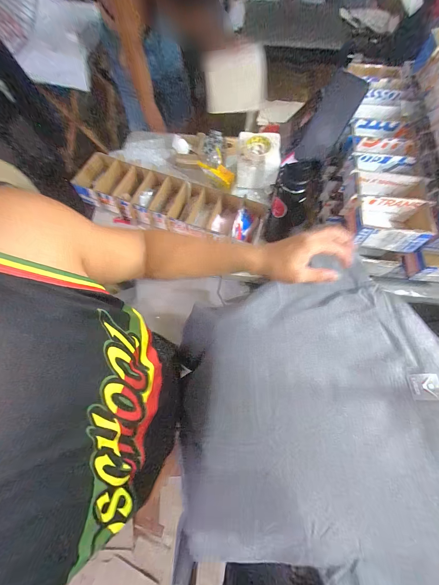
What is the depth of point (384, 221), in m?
0.517
